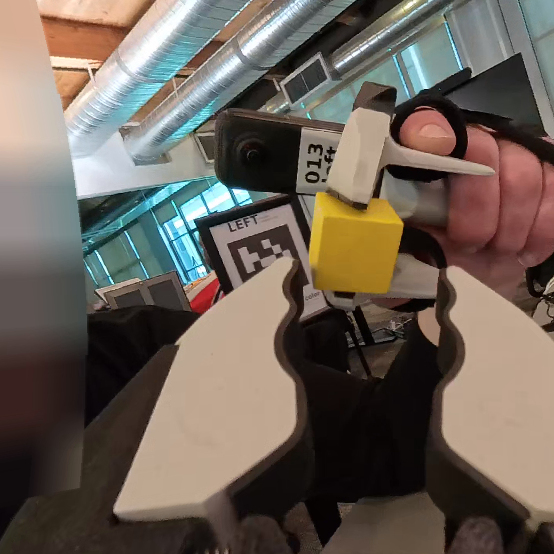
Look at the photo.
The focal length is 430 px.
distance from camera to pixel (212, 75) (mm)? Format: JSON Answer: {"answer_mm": 4324}
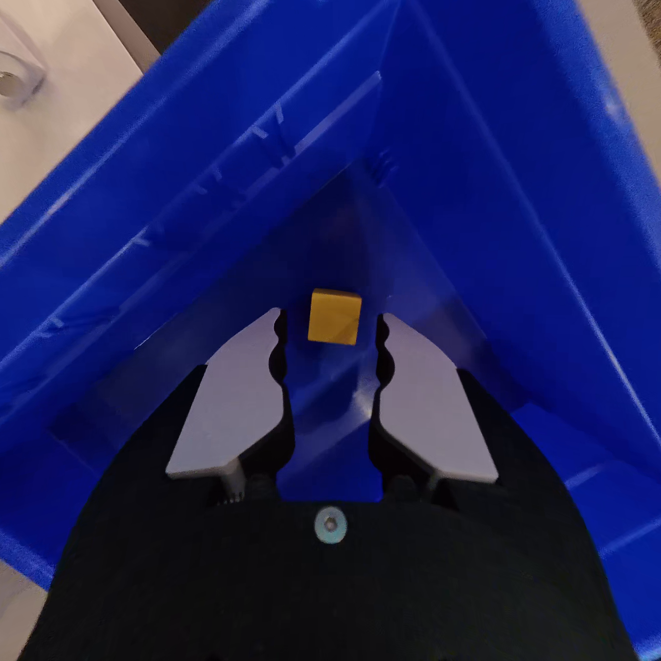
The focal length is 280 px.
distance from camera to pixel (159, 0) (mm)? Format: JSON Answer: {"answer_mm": 129}
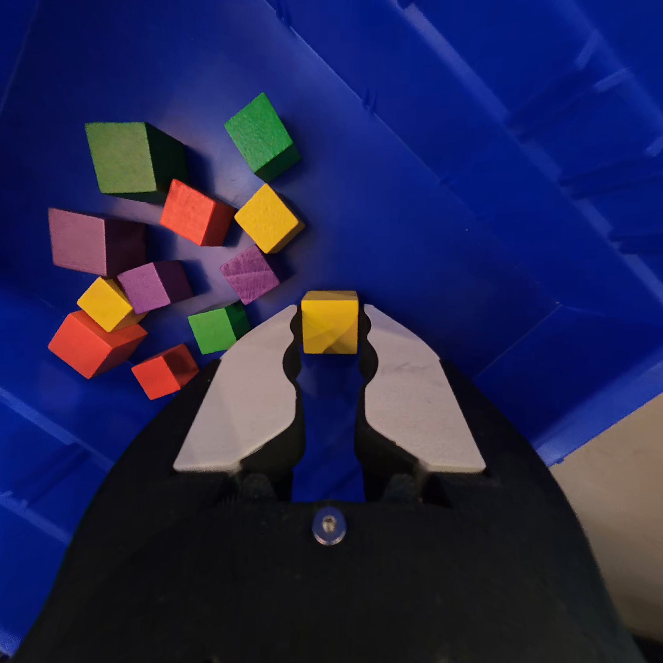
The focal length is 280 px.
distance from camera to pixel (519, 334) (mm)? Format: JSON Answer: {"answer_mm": 143}
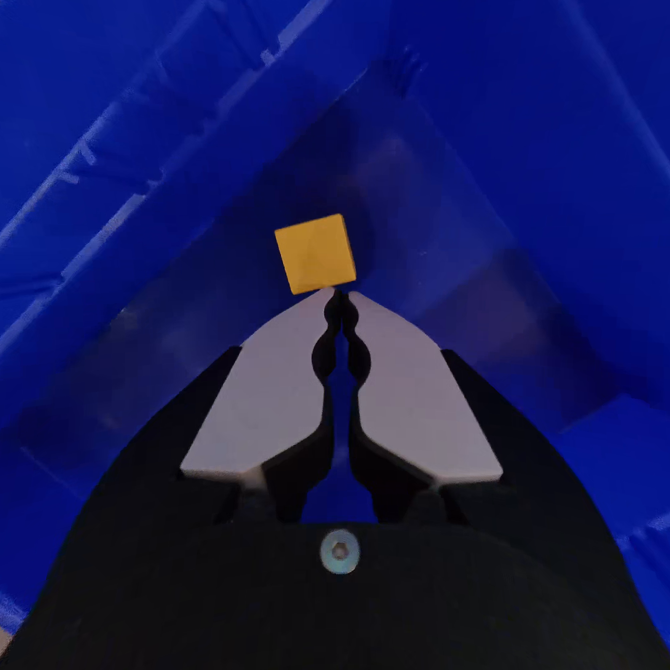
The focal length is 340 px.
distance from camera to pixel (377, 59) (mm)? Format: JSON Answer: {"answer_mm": 119}
